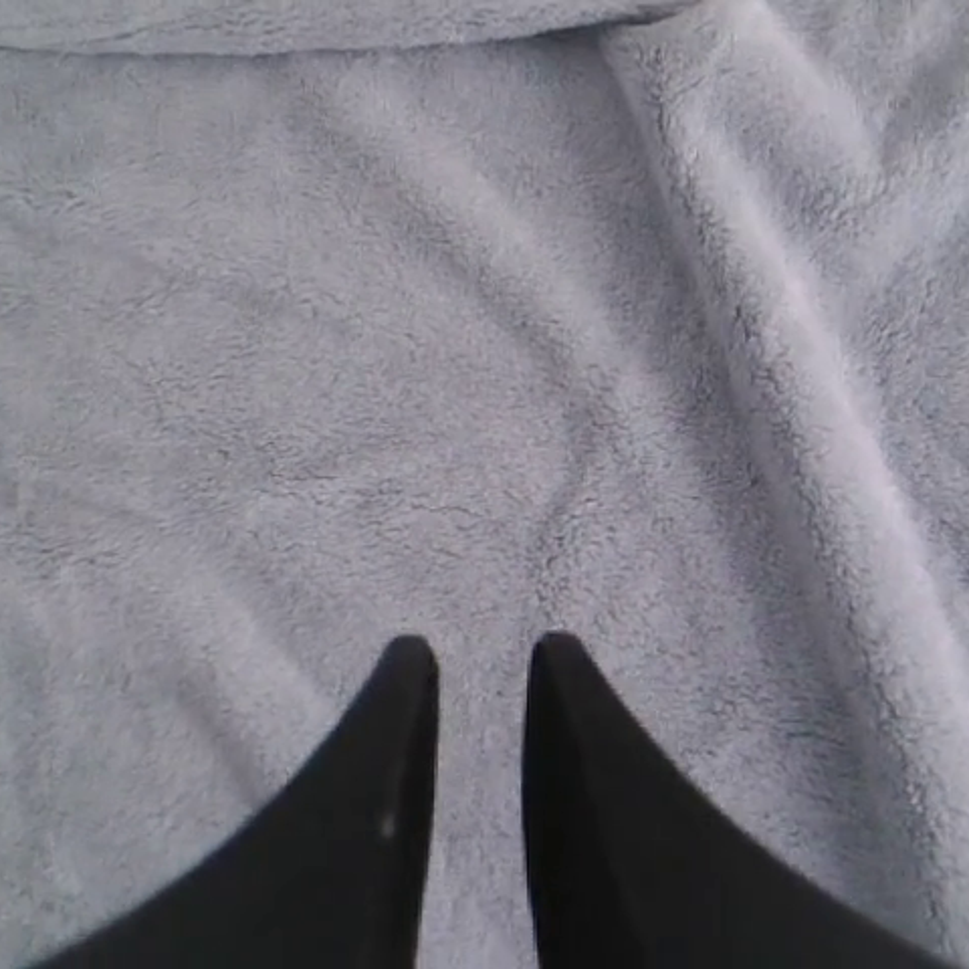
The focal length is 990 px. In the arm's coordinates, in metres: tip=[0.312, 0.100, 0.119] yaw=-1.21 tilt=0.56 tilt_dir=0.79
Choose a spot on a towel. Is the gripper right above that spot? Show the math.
Towel: at (685, 334)
Where the gripper would land: (604, 651)
Offset right in the picture ≈ 0.019 m
Offset up in the picture ≈ 0.075 m
Picture right, in the arm's axes = (cos(yaw), sin(yaw)) = (cos(-1.21), sin(-1.21)) = (0.353, -0.936)
Picture up, in the arm's axes = (-sin(yaw), cos(yaw)) = (0.936, 0.353)
Move = offset right × picture right + offset up × picture up = 0.019 × (0.353, -0.936) + 0.075 × (0.936, 0.353) = (0.077, 0.009) m
New position = tip + move = (0.312, 0.100) + (0.077, 0.009) = (0.389, 0.109) m
Length of the move = √(0.077² + 0.009²) = 0.078 m
Lined up (within 0.02 m)? 0.078 ≥ 0.02, so no
